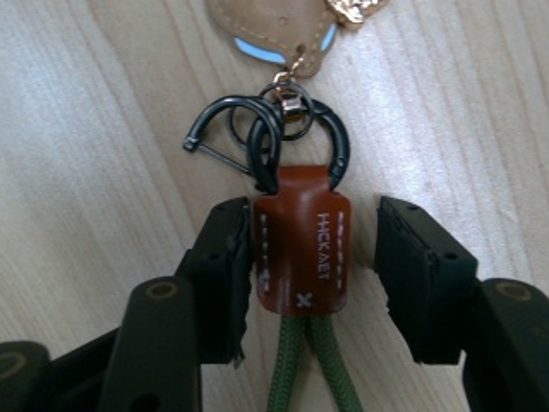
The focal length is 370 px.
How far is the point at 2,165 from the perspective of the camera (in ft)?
0.35

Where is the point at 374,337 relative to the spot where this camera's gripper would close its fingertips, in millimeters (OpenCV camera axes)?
(20, 32, 1)

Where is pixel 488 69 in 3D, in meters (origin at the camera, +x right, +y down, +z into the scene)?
(0.057, -0.036, 0.098)

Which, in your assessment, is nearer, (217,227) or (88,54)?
(217,227)

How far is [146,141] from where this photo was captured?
0.342 ft

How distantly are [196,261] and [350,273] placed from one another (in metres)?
0.06

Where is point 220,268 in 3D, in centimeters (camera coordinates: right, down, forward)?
(-1.0, 1.2, 6.9)

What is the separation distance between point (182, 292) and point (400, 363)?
0.266ft

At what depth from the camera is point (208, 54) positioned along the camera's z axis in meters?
0.10

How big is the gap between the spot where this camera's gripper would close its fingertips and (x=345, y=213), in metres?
0.03

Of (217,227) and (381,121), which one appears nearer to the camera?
(217,227)

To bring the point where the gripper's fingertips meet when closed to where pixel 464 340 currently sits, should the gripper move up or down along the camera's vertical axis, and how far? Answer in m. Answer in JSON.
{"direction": "down", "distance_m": 0.017}

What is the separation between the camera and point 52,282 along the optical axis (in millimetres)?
113

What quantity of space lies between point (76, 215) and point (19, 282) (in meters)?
0.03

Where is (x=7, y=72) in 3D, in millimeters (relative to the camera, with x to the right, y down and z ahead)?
(-73, -36, 102)

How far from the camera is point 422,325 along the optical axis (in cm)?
7.0

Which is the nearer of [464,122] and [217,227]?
[217,227]

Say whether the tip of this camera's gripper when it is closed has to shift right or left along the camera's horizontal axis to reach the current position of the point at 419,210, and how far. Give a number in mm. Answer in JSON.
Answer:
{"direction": "right", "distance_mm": 22}

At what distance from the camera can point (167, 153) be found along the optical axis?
10.5 cm

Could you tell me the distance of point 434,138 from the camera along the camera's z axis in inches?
3.99

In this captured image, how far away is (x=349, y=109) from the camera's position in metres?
0.10

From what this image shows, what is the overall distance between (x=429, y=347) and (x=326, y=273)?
27mm

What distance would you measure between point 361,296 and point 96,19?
106 millimetres

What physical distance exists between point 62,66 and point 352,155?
0.271 ft

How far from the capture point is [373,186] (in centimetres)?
10.4
